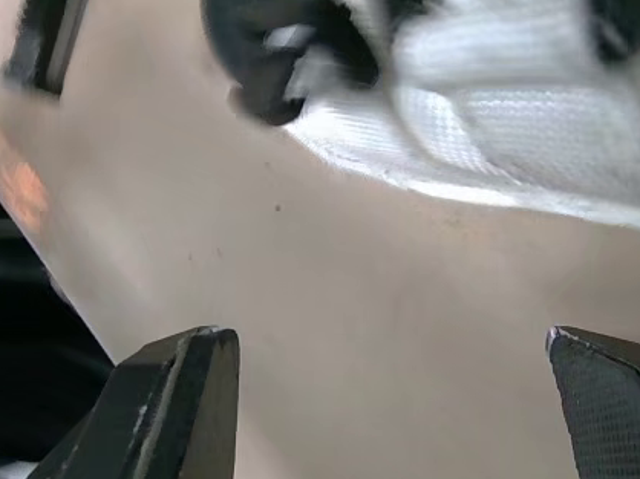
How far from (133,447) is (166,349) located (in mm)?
20

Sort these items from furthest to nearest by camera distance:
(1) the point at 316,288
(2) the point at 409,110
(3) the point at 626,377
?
(1) the point at 316,288, (2) the point at 409,110, (3) the point at 626,377

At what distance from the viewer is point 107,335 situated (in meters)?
0.207

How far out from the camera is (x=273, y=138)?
0.509 ft

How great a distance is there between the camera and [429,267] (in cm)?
12.0

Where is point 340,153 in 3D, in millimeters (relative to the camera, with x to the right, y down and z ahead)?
(4, -19, 134)

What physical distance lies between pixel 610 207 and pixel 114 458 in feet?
0.257

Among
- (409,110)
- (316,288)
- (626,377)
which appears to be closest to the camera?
(626,377)

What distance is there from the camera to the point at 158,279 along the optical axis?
0.186m

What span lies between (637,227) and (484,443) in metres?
0.047

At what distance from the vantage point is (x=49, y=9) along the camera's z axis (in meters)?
0.154

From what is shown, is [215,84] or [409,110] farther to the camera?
[215,84]

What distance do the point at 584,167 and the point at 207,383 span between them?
6.3 cm

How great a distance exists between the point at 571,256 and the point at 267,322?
8.1cm

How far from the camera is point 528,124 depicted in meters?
0.092

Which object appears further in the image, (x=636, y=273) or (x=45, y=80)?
(x=45, y=80)

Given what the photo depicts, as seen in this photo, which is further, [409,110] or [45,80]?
[45,80]

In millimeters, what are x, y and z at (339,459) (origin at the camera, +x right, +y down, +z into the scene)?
(4, 50, 132)

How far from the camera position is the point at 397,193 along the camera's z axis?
0.410ft

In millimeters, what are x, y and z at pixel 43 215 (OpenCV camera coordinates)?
(-111, -9, 244)

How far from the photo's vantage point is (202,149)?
173mm

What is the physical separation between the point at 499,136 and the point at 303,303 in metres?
0.066

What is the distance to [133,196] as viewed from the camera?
196 millimetres
